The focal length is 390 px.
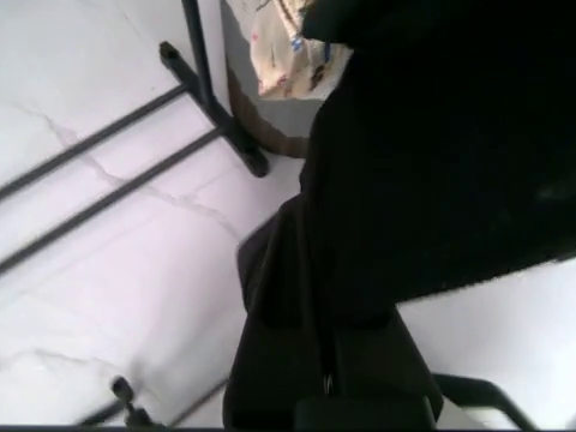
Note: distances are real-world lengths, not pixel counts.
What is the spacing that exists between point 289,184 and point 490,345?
48.8 centimetres

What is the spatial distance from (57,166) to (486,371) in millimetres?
927

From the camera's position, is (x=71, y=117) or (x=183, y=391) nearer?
(x=183, y=391)

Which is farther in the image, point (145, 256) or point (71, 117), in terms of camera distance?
point (71, 117)

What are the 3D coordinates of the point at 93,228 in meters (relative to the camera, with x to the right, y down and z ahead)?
(-0.382, 0.025, 0.752)

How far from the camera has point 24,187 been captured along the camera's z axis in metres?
0.771

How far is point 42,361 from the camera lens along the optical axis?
659 mm

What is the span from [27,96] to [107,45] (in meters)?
0.220

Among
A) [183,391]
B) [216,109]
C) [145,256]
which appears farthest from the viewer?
[216,109]

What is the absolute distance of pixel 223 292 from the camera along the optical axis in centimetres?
72.8

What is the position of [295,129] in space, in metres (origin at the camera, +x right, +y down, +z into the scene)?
(0.013, -0.144, 0.648)

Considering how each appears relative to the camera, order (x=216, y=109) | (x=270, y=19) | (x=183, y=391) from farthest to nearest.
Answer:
(x=216, y=109)
(x=183, y=391)
(x=270, y=19)

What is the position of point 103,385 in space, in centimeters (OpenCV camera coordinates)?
(-31.4, 29.0, 65.2)

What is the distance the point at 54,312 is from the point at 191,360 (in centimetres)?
26.6

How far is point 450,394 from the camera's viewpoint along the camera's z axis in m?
0.479

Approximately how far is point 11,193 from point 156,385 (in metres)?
0.484

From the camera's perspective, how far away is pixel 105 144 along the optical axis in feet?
2.699

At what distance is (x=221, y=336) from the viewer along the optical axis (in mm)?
698

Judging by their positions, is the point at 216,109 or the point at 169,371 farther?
the point at 216,109

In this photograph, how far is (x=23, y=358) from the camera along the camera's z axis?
659 mm

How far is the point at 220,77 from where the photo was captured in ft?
2.865

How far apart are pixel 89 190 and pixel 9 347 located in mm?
320

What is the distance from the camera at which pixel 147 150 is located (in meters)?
0.826
